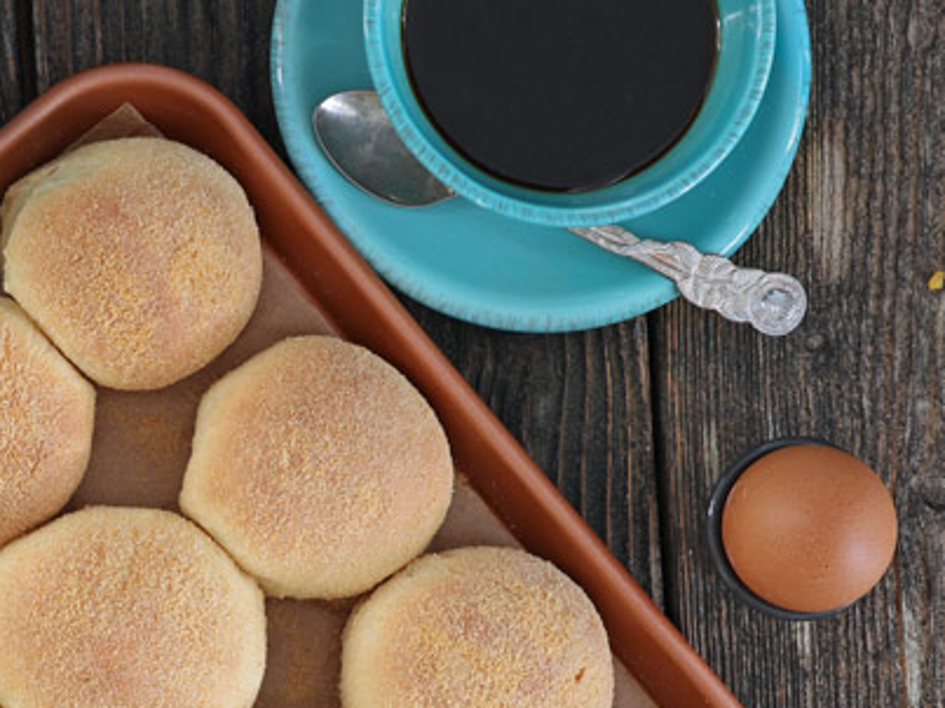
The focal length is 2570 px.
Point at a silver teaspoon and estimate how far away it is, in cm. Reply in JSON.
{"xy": [676, 261], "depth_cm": 68.9}
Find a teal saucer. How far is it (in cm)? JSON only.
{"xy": [465, 230], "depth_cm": 70.5}
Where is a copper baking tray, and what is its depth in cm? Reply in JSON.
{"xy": [519, 512], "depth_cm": 70.5}
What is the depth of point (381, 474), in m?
0.680
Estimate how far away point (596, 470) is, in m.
0.738
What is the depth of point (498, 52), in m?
0.675
